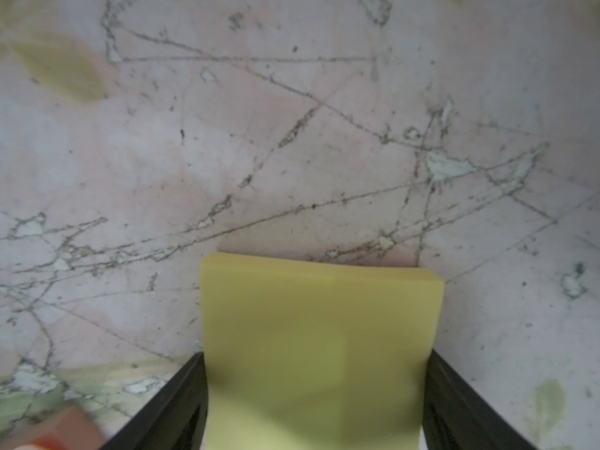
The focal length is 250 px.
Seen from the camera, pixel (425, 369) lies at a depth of 8 centimeters.
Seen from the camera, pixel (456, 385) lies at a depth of 7 centimeters.
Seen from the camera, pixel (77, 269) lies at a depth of 10 centimeters.
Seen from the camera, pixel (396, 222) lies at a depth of 9 centimeters.
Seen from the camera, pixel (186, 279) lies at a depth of 9 centimeters.
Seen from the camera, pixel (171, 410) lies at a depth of 7 centimeters.
